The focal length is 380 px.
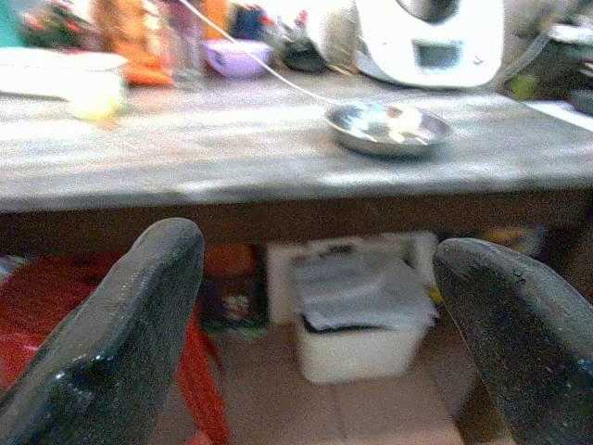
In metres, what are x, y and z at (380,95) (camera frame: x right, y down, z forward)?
(0.156, -0.247, 0.733)

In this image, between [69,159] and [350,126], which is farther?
[350,126]

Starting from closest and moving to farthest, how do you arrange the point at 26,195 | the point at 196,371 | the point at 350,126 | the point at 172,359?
1. the point at 172,359
2. the point at 26,195
3. the point at 350,126
4. the point at 196,371

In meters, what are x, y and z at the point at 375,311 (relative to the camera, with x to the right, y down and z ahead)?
(0.177, 0.209, 0.886)

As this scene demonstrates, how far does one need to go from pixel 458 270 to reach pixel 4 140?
576 millimetres

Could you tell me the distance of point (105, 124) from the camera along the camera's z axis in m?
0.534

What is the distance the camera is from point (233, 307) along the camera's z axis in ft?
3.741

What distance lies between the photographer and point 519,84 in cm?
100.6

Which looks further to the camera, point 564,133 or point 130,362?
point 564,133

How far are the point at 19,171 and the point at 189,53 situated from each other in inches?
15.07

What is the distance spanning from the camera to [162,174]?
0.401 m

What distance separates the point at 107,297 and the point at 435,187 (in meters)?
0.395

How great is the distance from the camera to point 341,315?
873 mm

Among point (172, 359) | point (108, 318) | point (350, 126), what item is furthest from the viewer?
point (350, 126)

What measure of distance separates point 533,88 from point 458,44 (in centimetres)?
33.7

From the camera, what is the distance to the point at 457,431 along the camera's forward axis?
2.958 feet

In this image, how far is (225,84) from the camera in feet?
2.514

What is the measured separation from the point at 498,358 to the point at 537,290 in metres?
0.018

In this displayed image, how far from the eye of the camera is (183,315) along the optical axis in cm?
8.8

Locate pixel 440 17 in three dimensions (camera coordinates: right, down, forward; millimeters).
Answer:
(287, -420, 765)

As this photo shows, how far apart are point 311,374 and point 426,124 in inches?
29.23

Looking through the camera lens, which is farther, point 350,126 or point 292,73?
point 292,73

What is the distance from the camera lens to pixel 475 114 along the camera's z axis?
0.643 m
